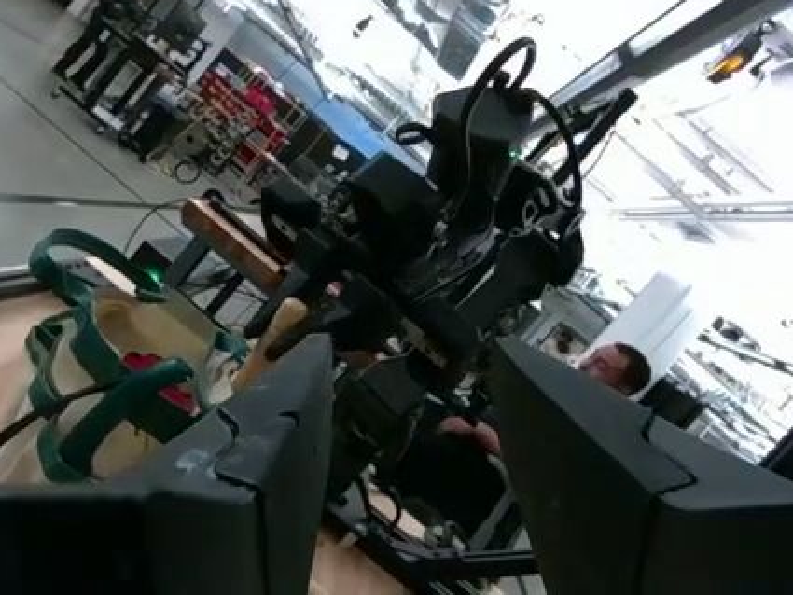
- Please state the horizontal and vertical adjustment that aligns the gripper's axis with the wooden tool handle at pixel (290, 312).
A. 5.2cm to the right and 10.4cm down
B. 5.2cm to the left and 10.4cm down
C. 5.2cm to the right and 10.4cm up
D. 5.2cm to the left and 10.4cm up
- B
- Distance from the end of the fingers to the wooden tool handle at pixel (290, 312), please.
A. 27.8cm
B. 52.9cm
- A
